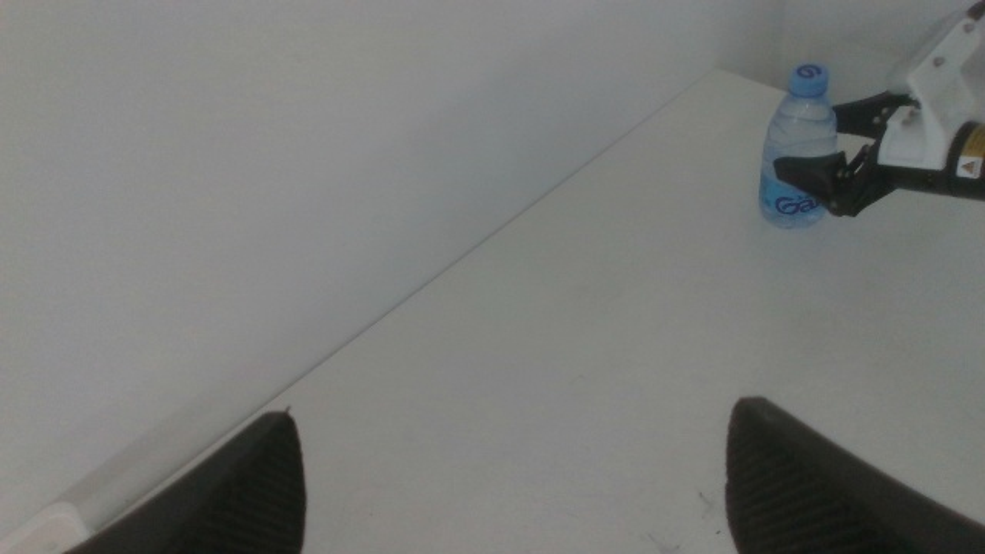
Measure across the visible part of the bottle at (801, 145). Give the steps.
Real span ≈ 6.0 cm
Endpoints: (765, 140), (834, 151)
Span in the image = √((834 - 765)² + (151 - 140)²) = 70 px
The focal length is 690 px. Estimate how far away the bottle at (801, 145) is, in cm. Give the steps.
Distance = focal length × real span / span in the image = 690 × 6.0 / 70 = 59.1 cm
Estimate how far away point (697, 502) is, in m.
0.541
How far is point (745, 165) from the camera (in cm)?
76.8
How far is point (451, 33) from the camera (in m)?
0.616
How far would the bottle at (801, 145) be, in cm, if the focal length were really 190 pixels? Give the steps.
Distance = focal length × real span / span in the image = 190 × 6.0 / 70 = 16.3 cm
